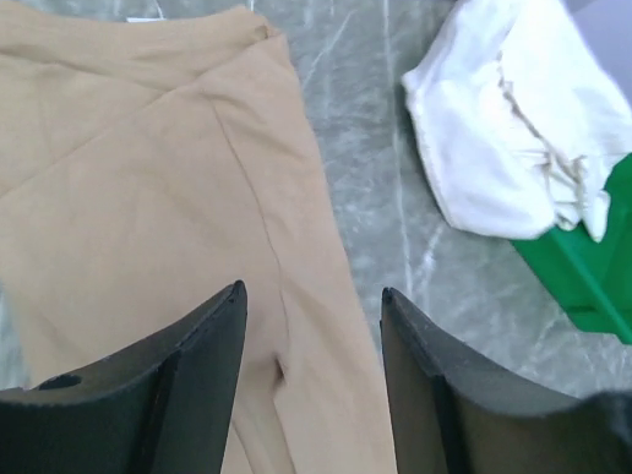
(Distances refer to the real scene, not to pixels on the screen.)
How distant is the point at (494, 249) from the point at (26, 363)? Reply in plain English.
The distance from the point at (26, 363) to the point at (494, 249) is 16.8 inches.

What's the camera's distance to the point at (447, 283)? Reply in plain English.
From the lens, the point at (447, 283) is about 18.1 inches away.

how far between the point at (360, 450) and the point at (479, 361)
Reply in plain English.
The point at (360, 450) and the point at (479, 361) sit about 13.0 inches from each other.

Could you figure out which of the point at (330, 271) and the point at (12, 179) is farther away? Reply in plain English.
Depth comparison of the point at (330, 271) and the point at (12, 179): the farther is the point at (330, 271).

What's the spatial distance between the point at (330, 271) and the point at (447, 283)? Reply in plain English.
A straight line from the point at (330, 271) to the point at (447, 283) would be 5.3 inches long.

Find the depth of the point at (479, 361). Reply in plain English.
From where the picture was taken, the point at (479, 361) is about 3.4 inches away.

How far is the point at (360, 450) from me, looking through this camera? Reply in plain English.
The point at (360, 450) lies at roughly 15.0 inches from the camera.

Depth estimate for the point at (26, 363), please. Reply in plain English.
The point at (26, 363) lies at roughly 11.1 inches from the camera.

